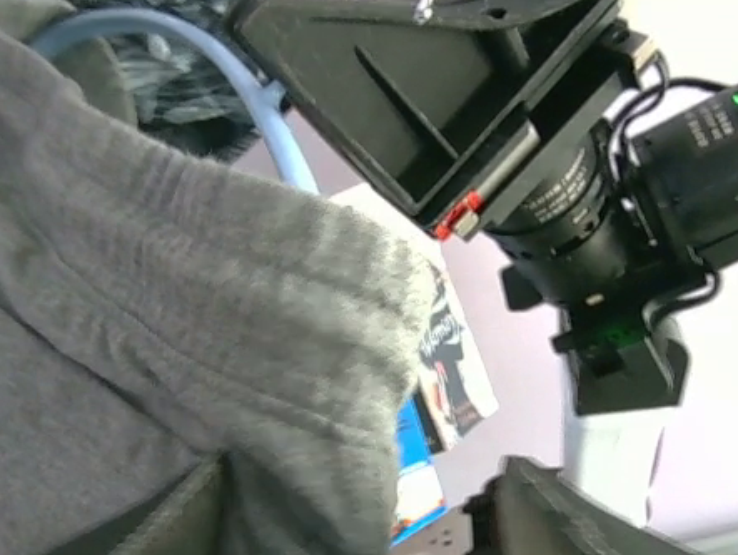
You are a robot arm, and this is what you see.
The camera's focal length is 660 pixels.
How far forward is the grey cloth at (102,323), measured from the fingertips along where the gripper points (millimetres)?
15 millimetres
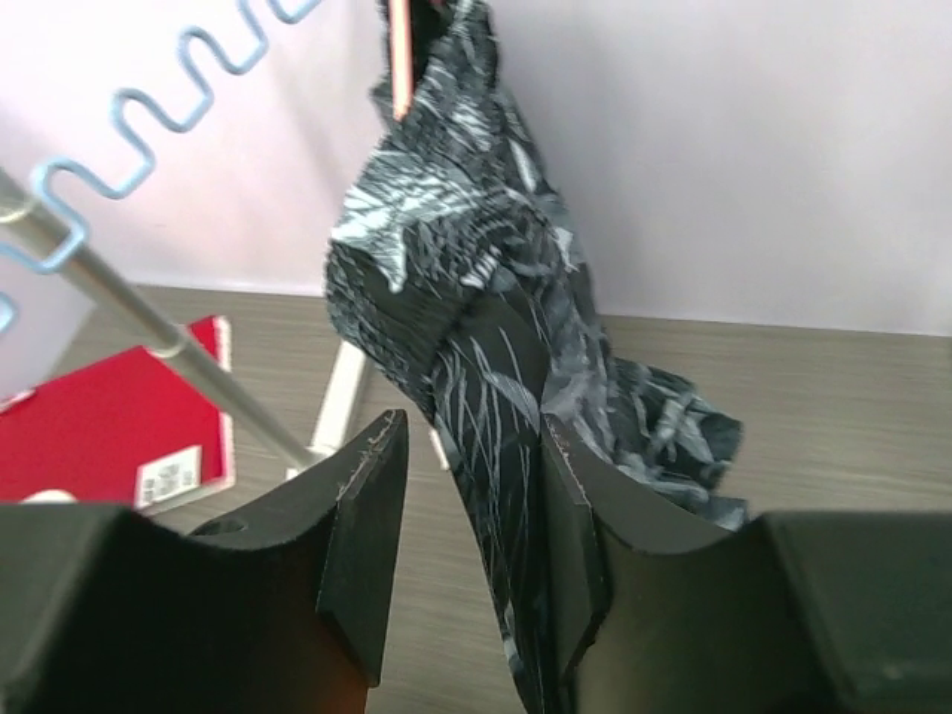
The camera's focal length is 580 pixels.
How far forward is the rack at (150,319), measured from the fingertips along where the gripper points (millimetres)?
161 millimetres
